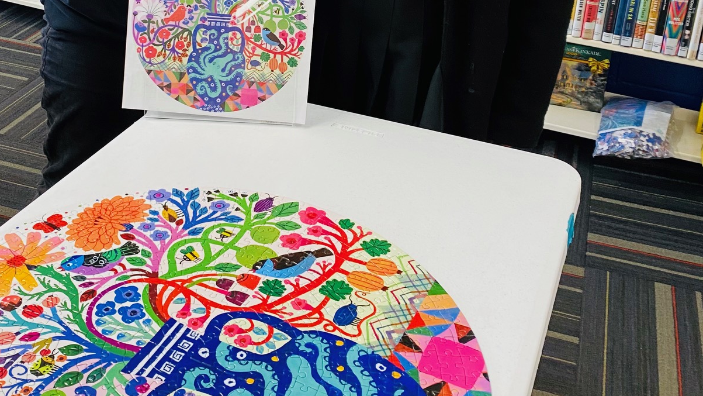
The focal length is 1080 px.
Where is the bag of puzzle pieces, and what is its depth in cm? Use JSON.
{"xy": [636, 130], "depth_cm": 246.0}
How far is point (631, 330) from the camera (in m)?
1.993
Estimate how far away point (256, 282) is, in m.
1.057
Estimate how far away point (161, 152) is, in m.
1.242
